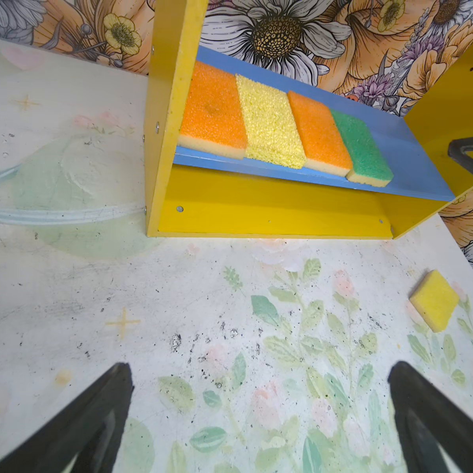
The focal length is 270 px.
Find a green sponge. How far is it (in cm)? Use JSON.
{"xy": [370, 171], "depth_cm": 35.1}
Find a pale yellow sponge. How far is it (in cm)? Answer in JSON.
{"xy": [433, 299], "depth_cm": 50.9}
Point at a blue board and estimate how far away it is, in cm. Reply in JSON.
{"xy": [418, 181], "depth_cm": 44.3}
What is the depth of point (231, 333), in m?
0.330
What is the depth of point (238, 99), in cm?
30.1
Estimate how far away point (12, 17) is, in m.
0.415
